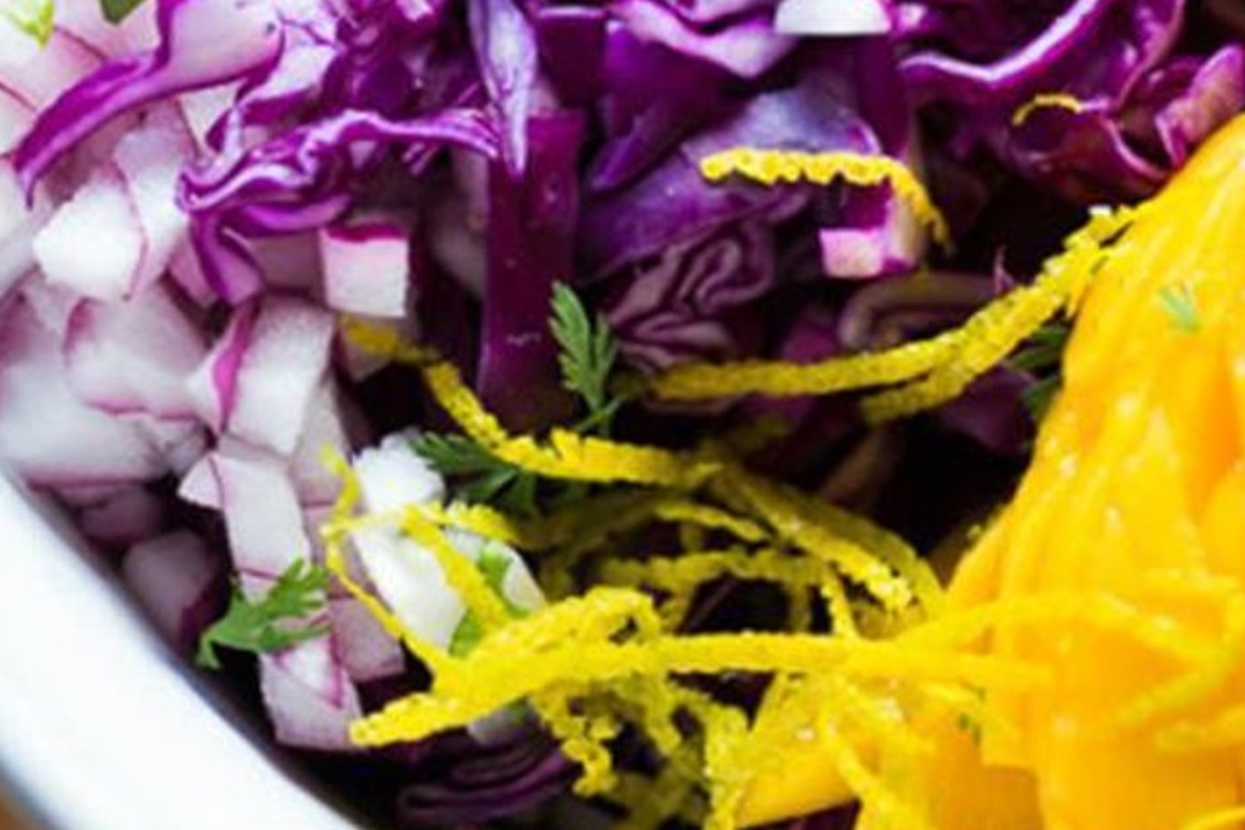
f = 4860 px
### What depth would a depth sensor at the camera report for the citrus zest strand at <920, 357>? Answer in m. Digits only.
0.410

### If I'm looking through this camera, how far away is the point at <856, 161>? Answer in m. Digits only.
0.410

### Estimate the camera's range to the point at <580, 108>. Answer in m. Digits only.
0.424

